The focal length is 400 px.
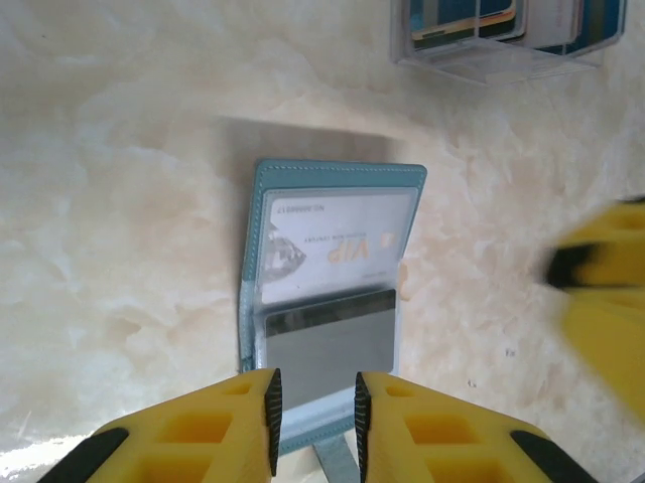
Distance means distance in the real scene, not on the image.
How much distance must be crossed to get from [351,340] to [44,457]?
0.15 metres

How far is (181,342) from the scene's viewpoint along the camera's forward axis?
18.2 centimetres

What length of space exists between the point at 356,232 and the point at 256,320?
6.7cm

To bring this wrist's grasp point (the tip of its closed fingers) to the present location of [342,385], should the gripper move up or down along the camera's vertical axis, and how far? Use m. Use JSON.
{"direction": "down", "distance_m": 0.046}

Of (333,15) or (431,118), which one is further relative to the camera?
(431,118)

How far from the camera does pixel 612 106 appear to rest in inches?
15.46

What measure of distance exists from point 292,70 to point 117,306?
13.9 cm

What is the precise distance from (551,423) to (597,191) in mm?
234

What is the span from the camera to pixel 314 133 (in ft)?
0.69

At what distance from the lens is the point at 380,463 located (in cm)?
6.5

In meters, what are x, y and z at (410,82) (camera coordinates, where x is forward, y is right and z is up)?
(0.244, 0.059, 0.101)

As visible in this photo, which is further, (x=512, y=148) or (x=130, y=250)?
(x=512, y=148)

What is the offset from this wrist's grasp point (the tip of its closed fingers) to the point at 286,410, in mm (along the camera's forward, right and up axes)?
(111, -16, -52)

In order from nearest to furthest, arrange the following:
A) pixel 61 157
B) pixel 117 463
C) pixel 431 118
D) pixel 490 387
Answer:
1. pixel 117 463
2. pixel 61 157
3. pixel 431 118
4. pixel 490 387

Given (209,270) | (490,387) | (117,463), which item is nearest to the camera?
(117,463)

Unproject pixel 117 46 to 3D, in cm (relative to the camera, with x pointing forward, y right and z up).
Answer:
(15.7, -8.0, 7.9)

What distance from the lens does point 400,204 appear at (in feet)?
0.71

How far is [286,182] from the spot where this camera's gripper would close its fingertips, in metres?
0.10

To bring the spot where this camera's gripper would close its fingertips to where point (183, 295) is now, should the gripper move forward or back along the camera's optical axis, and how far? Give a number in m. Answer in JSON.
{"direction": "forward", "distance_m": 0.087}

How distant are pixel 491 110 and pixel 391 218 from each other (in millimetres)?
141

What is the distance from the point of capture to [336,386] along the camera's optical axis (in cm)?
22.1

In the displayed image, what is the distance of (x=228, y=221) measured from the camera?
0.19m

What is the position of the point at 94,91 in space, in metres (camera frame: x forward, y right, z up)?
(0.154, -0.087, 0.061)

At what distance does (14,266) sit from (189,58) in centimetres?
10.9

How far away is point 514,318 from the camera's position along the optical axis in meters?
0.33

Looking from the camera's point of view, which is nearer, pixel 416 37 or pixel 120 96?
pixel 120 96

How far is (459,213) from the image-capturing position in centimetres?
28.0
